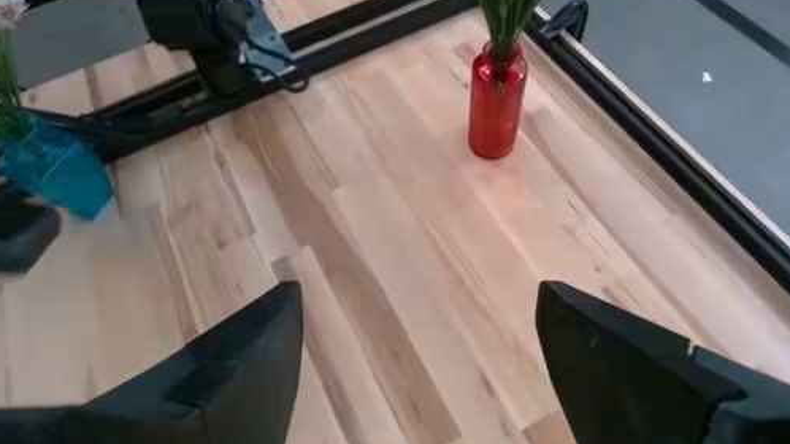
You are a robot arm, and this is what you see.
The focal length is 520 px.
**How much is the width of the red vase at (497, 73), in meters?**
0.050

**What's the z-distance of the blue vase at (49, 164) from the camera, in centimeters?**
51.3

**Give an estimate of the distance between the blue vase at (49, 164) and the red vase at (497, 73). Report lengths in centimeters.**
44.9

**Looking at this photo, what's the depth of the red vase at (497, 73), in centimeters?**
47.4

